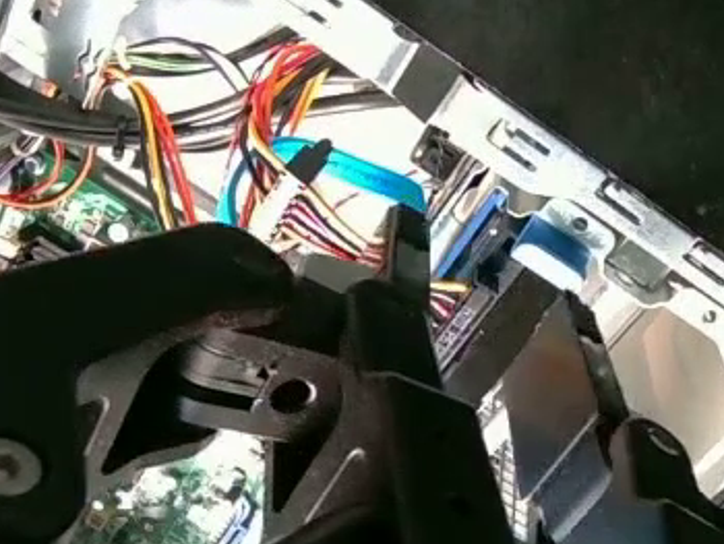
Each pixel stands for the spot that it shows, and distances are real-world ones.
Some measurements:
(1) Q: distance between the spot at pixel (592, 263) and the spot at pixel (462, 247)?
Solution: The spot at pixel (462, 247) lies at a distance from the spot at pixel (592, 263) of about 0.031 meters.
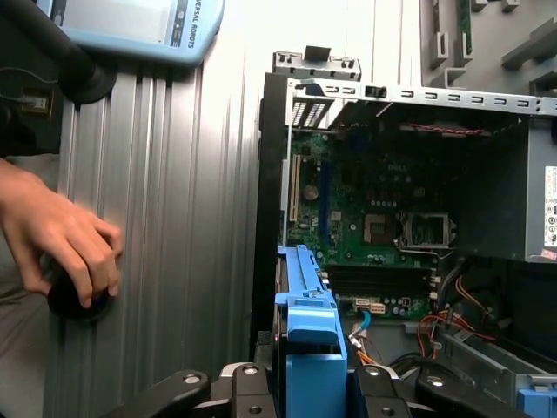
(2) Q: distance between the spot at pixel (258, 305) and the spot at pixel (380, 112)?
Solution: The spot at pixel (380, 112) lies at a distance from the spot at pixel (258, 305) of about 0.226 meters.
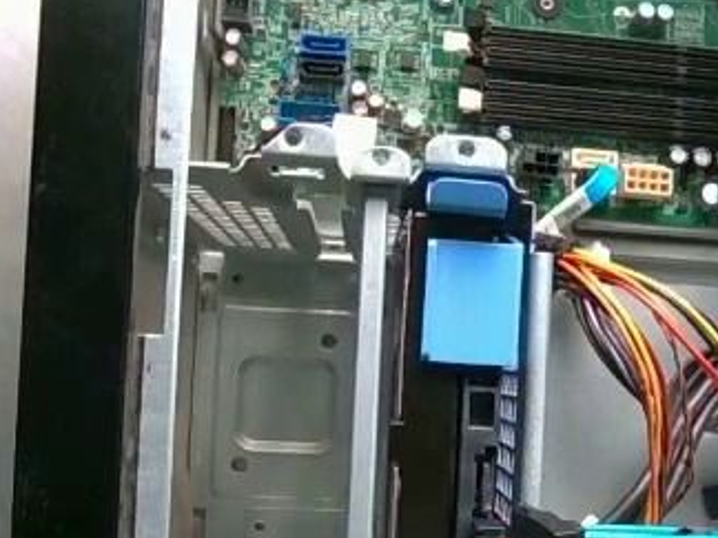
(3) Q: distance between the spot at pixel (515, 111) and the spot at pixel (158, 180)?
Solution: The spot at pixel (158, 180) lies at a distance from the spot at pixel (515, 111) of about 0.182 meters.
